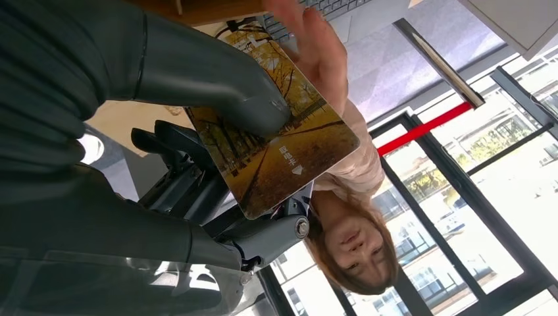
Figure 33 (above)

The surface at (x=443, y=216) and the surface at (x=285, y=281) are 1.88 meters apart.
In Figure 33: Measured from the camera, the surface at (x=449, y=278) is 2.88 meters away.
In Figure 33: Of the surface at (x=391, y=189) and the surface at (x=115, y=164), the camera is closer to the surface at (x=115, y=164).
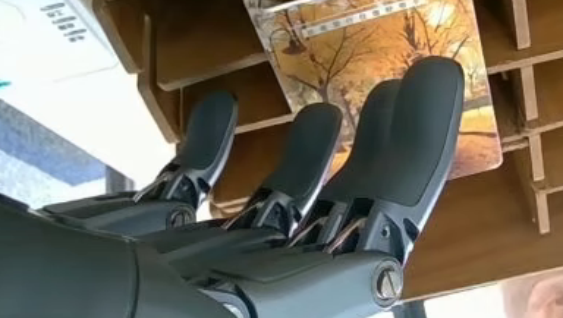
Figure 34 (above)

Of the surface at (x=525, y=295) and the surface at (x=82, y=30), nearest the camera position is the surface at (x=82, y=30).
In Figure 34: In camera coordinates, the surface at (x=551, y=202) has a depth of 0.22 meters.
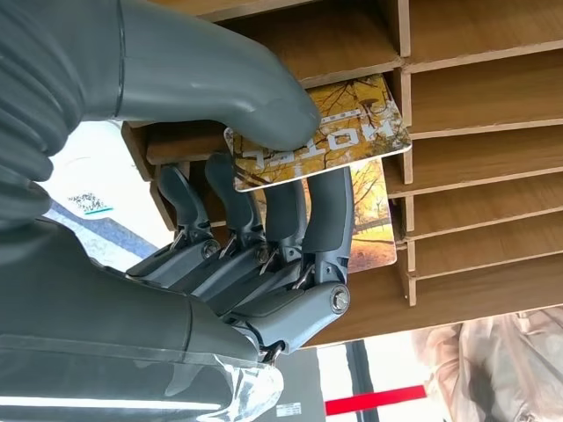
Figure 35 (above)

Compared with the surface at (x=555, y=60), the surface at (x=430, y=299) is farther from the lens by 0.07 meters.
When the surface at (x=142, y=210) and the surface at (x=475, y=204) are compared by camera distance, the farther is the surface at (x=142, y=210).
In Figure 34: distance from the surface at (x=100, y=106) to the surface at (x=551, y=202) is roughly 0.21 meters
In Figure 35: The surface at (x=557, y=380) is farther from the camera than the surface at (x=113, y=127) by 0.38 meters.
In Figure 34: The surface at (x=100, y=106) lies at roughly 0.31 meters from the camera.
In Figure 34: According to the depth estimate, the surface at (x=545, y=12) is 0.16 meters from the camera.
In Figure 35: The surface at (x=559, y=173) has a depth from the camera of 0.17 meters.
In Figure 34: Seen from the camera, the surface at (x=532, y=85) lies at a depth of 0.17 meters.
